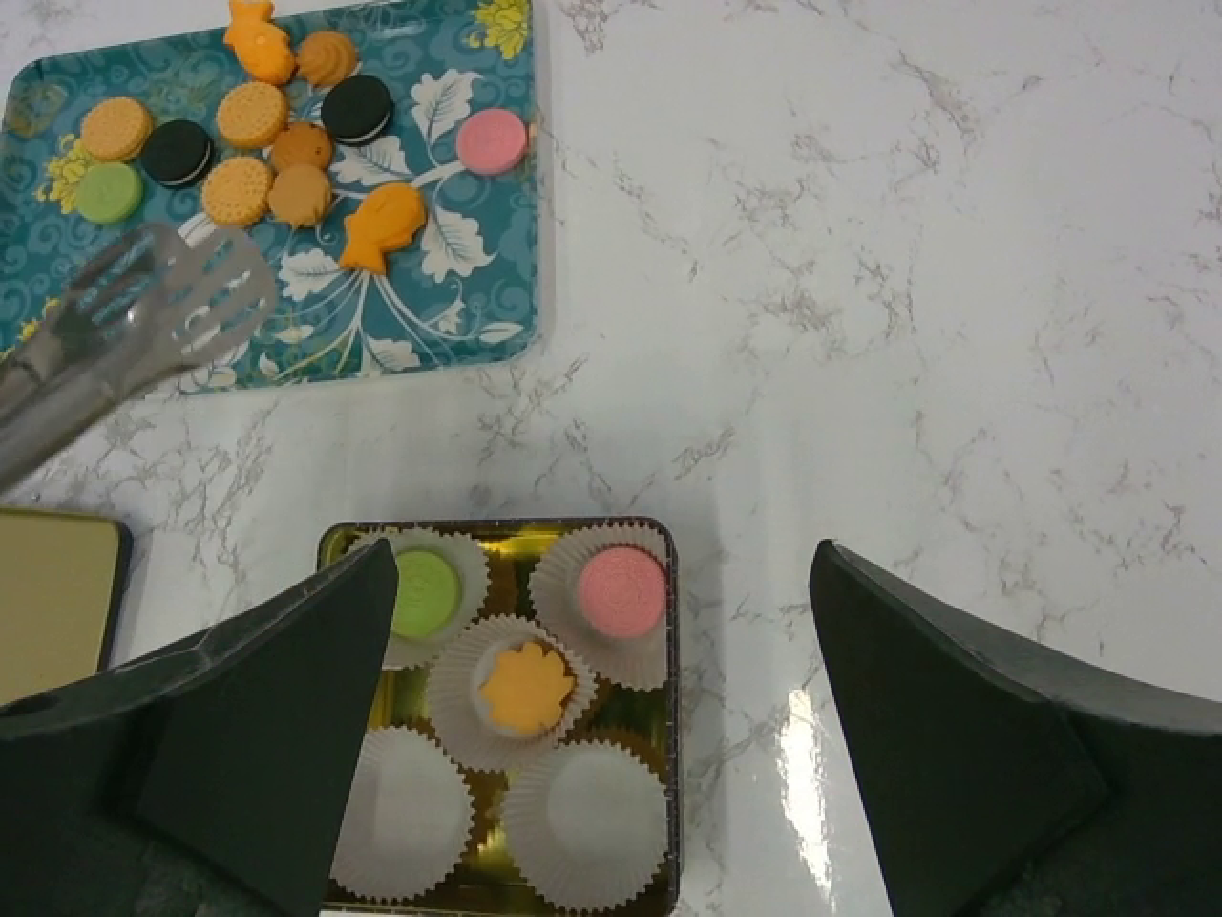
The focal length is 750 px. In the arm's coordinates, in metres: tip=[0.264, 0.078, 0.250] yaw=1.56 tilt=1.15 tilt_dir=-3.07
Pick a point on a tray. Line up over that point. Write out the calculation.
Tray: pixel (451, 304)
Spot straight below the gripper: (674, 625)
Gap right in the picture ≈ -0.127 m
Gap up in the picture ≈ 0.187 m
Picture right, in the arm's axes = (cos(yaw), sin(yaw)) = (cos(1.56), sin(1.56)) = (0.011, 1.000)
Picture up, in the arm's axes = (-sin(yaw), cos(yaw)) = (-1.000, 0.011)
Move = gap right × picture right + gap up × picture up = -0.127 × (0.011, 1.000) + 0.187 × (-1.000, 0.011) = (-0.188, -0.125) m
Goal = tip + move = (0.264, 0.078) + (-0.188, -0.125) = (0.076, -0.047) m
Distance to move = √((-0.188)² + (-0.125)²) = 0.226 m
Lined up to begin with (within 0.02 m)? 0.226 ≥ 0.02, so no
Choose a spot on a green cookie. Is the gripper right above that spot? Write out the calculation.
Green cookie: pixel (430, 591)
Spot straight below the gripper: (674, 625)
Gap right in the picture ≈ -0.127 m
Gap up in the picture ≈ 0.021 m
Picture right, in the arm's axes = (cos(yaw), sin(yaw)) = (cos(1.56), sin(1.56)) = (0.011, 1.000)
Picture up, in the arm's axes = (-sin(yaw), cos(yaw)) = (-1.000, 0.011)
Move = gap right × picture right + gap up × picture up = -0.127 × (0.011, 1.000) + 0.021 × (-1.000, 0.011) = (-0.022, -0.127) m
Goal = tip + move = (0.264, 0.078) + (-0.022, -0.127) = (0.242, -0.049) m
Distance to move = √((-0.022)² + (-0.127)²) = 0.129 m
Lined up (within 0.02 m)? 0.129 ≥ 0.02, so no
